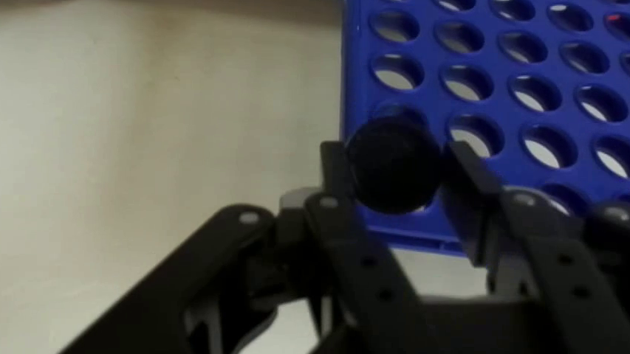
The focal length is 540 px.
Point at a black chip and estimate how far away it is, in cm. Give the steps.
Position in the image: (394, 165)
Edges: (386, 116), (409, 211)
Size in pixels = sqrt((409 - 386)^2 + (211 - 116)^2) = 98 px
Physical size ≈ 2.9 cm
Distance = focal length * physical size / size in pixels = 540 * 2.9 / 98 = 16.0 cm
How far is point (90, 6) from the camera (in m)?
0.45
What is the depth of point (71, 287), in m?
0.32
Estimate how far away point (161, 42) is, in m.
0.43
